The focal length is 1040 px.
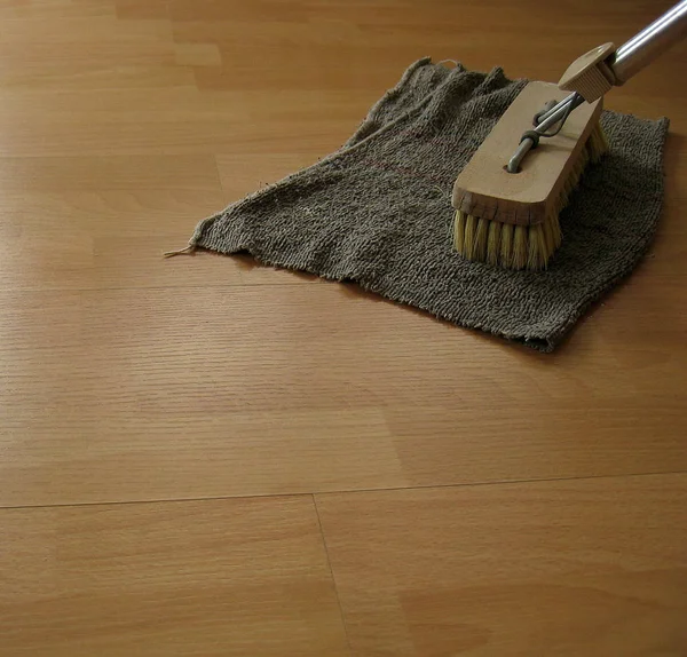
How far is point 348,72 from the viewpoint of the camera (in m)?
1.41

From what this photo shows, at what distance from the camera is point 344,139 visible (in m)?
1.25

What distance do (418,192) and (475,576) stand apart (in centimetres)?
51

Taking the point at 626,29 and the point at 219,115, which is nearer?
the point at 219,115

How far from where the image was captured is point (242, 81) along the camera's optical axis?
137 cm

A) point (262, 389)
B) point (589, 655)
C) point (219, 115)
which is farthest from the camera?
point (219, 115)

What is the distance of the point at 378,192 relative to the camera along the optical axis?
3.68ft

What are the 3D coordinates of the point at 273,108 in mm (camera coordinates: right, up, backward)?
(-89, 278, -1306)

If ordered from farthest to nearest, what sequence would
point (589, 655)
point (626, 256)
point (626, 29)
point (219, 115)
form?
point (626, 29), point (219, 115), point (626, 256), point (589, 655)

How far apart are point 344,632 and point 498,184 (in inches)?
18.9

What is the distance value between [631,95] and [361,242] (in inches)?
22.4

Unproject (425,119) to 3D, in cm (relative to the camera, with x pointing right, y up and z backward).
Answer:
(10, 25, -124)

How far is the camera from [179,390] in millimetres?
871

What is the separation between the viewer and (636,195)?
1.15 m

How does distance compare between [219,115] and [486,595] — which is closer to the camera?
[486,595]

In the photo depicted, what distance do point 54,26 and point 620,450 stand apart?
41.5 inches

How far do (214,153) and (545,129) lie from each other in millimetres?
381

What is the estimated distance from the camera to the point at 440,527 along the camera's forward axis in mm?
766

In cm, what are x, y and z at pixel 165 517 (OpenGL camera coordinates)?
(-13, -14, -76)

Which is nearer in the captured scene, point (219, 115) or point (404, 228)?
point (404, 228)

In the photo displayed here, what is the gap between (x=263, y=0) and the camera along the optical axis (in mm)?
1612

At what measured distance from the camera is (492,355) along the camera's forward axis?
93 cm

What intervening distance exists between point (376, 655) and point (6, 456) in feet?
1.08
